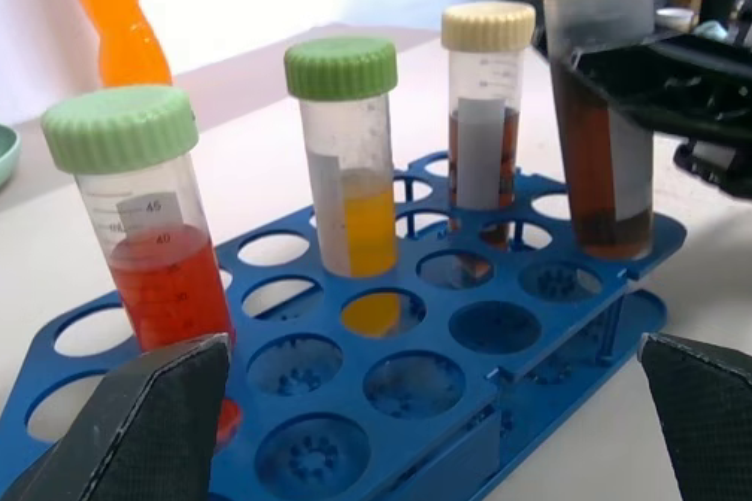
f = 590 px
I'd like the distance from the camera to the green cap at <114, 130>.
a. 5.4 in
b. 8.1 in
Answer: a
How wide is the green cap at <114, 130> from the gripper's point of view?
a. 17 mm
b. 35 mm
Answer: b
